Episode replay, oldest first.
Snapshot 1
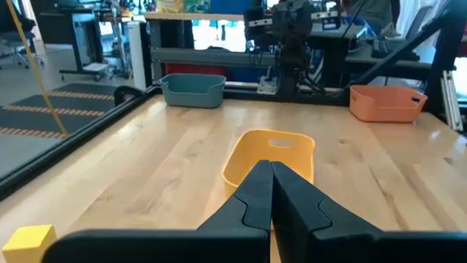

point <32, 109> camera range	3078 mm
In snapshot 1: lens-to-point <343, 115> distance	647 mm
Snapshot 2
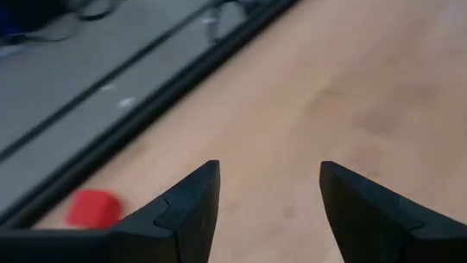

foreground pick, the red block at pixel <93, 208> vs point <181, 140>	the red block at pixel <93, 208>
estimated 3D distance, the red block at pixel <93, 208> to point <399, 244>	225 mm
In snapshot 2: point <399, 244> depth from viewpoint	59 mm
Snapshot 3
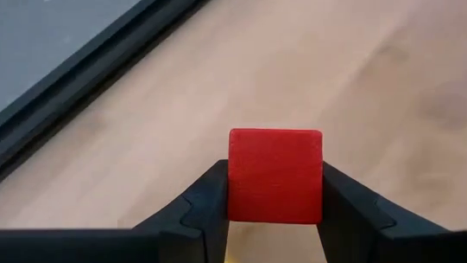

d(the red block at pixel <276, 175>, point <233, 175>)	13 mm
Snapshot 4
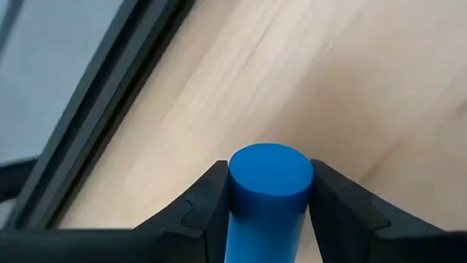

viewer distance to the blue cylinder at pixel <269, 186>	90 mm
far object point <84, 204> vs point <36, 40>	point <36, 40>
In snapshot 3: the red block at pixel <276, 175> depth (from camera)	86 mm
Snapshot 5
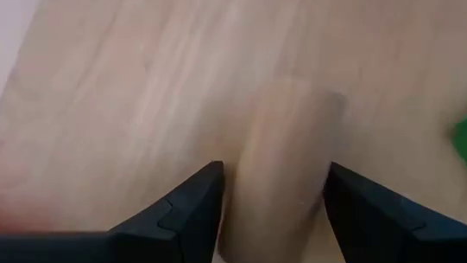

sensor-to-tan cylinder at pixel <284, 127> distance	90 mm
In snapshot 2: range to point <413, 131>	256 mm
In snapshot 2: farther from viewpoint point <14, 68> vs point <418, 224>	point <14, 68>
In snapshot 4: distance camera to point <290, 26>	123 mm
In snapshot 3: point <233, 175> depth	87 mm
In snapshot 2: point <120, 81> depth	1572 mm
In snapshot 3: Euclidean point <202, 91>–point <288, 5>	90 mm
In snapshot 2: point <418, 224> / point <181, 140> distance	244 mm
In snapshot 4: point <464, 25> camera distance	104 mm
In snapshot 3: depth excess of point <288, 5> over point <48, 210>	42 mm
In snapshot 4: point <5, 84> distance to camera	1295 mm
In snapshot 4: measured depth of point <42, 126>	1276 mm
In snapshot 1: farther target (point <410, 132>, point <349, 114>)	point <349, 114>
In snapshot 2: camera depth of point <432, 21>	329 mm
